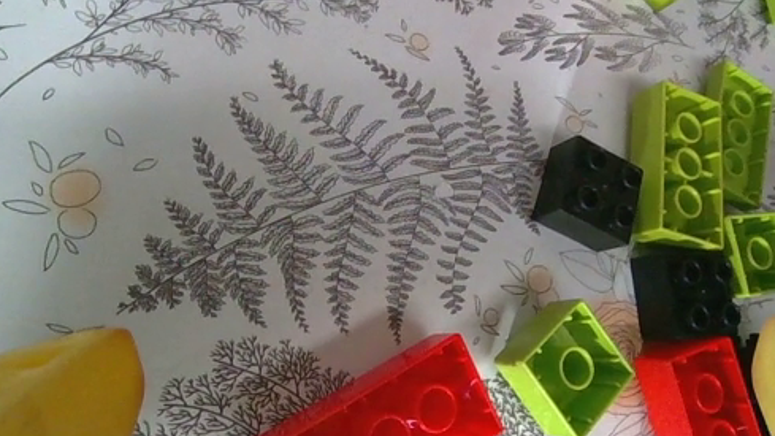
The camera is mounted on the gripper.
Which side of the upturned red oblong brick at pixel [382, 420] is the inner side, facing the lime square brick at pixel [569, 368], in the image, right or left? right
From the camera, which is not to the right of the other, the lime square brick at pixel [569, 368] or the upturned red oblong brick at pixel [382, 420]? the upturned red oblong brick
